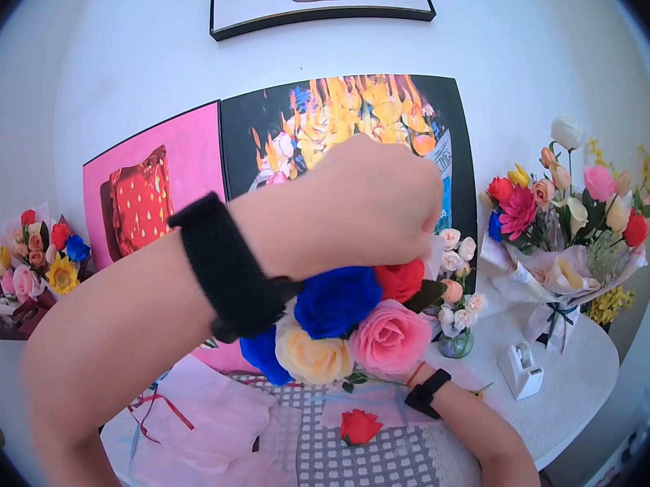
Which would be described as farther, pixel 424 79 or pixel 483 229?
pixel 483 229

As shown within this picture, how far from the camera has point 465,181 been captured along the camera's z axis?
0.412 metres

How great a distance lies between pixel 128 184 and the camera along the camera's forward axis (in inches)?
15.74

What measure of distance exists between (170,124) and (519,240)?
2.316ft

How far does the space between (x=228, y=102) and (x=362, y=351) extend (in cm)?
45.0

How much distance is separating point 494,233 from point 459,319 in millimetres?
167

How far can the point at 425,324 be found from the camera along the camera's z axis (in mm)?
158

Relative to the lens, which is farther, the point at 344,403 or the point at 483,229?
the point at 483,229

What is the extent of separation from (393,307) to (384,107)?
0.365 meters

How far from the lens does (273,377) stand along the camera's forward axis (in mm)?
193

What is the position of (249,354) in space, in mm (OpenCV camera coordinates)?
(-66, 99, 198)

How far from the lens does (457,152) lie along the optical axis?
15.74 inches

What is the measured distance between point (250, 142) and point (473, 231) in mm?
453

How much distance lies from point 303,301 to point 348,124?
13.30 inches

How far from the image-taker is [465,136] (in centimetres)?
39.4

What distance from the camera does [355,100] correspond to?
381 mm

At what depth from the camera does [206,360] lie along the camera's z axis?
46.4 centimetres

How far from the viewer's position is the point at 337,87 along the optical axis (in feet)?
1.235

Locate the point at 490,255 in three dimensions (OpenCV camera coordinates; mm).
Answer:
(310, 24, 396)

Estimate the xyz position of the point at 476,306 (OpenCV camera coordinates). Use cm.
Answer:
(27.1, 11.4, 37.8)
